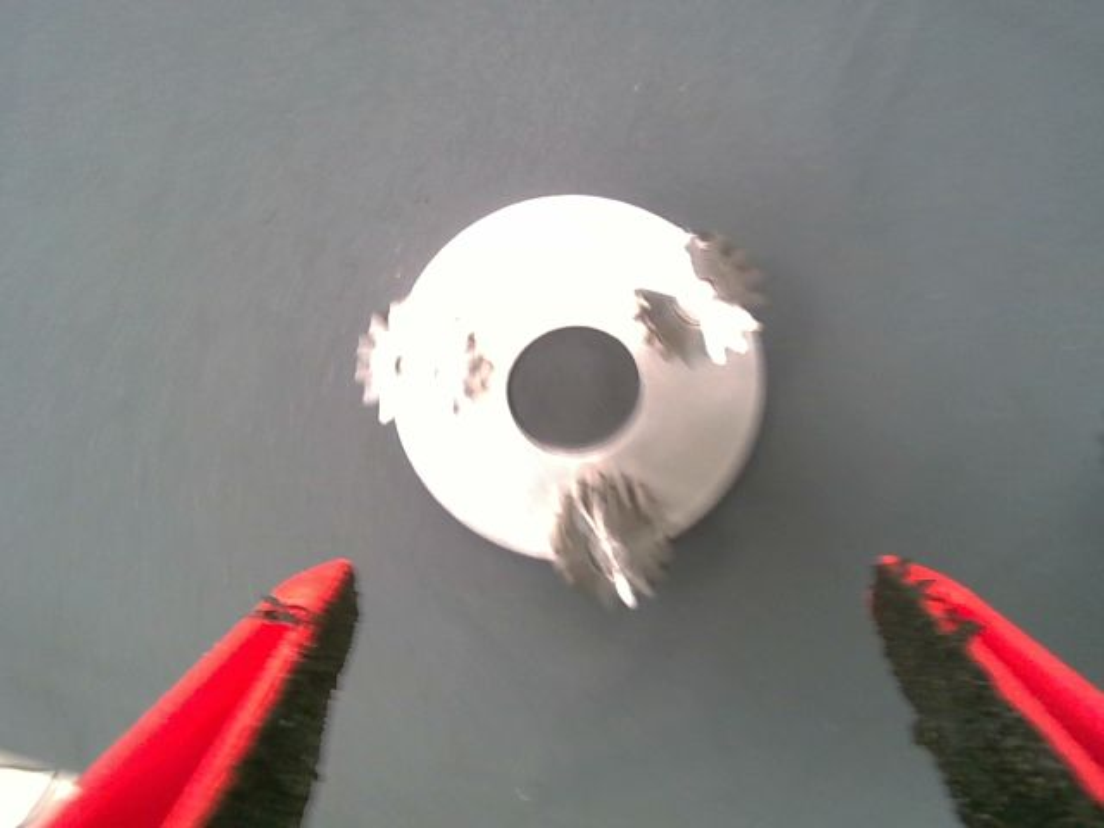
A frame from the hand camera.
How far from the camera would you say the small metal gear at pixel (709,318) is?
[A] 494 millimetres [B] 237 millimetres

B

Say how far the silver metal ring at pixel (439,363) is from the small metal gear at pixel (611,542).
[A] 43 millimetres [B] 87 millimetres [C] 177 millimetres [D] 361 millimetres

B

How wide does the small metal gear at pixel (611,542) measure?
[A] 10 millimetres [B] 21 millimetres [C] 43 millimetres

C

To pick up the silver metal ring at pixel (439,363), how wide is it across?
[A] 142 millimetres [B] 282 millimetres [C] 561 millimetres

A

